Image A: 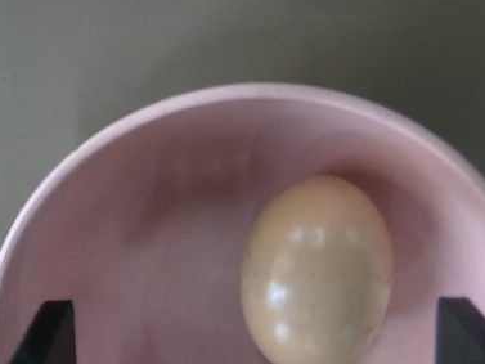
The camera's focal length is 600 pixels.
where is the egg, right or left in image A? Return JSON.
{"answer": "right"}

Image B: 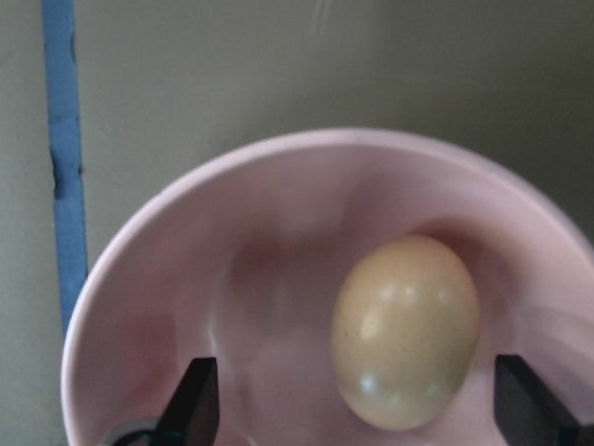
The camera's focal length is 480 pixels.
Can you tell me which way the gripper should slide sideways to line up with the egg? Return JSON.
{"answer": "right"}

